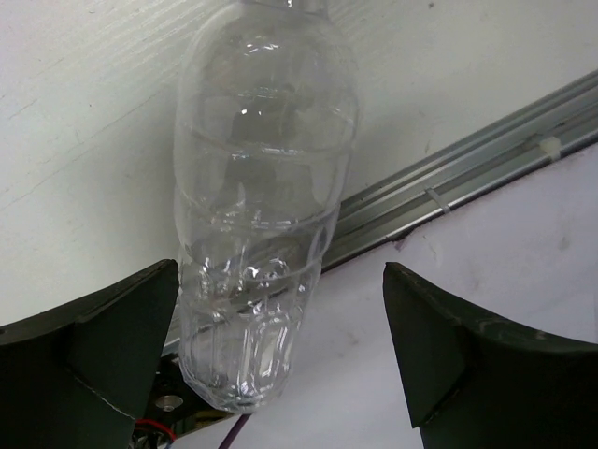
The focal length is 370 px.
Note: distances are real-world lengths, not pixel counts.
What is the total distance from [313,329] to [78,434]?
0.186 metres

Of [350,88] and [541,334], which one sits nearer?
[541,334]

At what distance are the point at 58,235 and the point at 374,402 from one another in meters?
0.312

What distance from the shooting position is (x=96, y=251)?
0.188 meters

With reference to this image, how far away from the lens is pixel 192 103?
149 millimetres

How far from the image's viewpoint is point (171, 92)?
145 millimetres

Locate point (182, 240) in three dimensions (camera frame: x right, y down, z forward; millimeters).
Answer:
(-51, 6, 172)

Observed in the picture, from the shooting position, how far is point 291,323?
0.640ft

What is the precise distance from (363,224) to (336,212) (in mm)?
24

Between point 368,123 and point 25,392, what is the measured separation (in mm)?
154

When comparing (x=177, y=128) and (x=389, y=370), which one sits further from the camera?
(x=389, y=370)

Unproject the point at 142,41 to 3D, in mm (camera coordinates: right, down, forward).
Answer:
(-54, -68, 132)

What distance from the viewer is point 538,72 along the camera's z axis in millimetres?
167

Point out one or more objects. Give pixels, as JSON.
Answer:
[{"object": "clear label-less bottle", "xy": [262, 207]}]

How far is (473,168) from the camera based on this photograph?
19.7 centimetres

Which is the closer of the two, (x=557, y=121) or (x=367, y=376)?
(x=557, y=121)

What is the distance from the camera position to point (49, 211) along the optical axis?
16.9 cm

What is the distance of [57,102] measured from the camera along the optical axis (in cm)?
14.0
